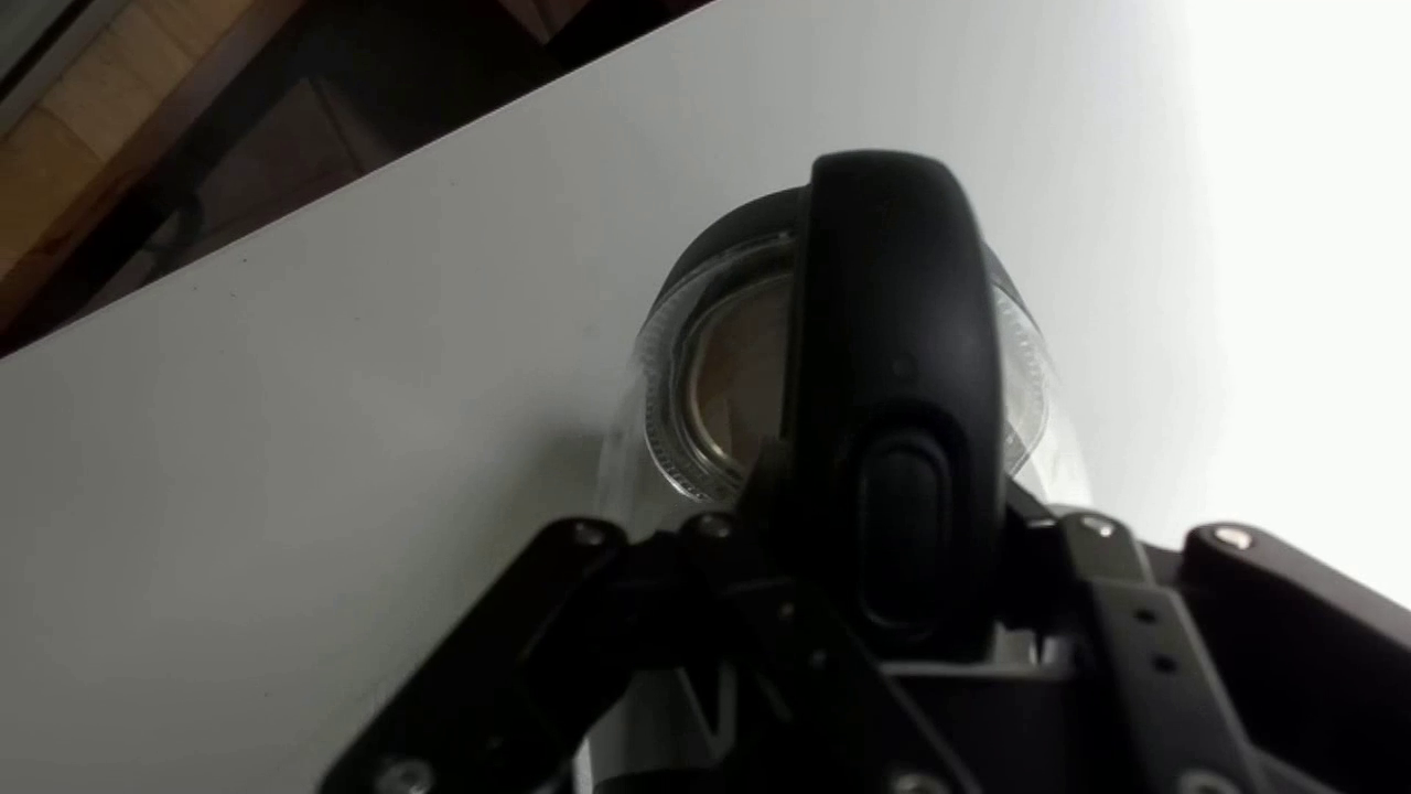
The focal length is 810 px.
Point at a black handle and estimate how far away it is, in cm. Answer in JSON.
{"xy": [894, 404], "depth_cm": 13.3}
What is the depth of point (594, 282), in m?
0.377
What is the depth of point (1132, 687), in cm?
8.4
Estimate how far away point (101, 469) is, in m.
0.400
